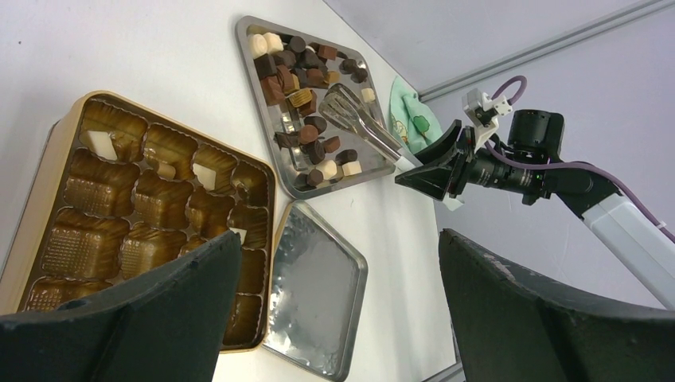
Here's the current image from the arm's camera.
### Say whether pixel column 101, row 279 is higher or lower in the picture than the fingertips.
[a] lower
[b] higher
a

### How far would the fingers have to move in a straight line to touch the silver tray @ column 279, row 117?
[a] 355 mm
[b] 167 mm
a

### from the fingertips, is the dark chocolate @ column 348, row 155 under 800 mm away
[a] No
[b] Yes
b

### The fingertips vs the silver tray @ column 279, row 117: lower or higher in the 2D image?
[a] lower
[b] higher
a

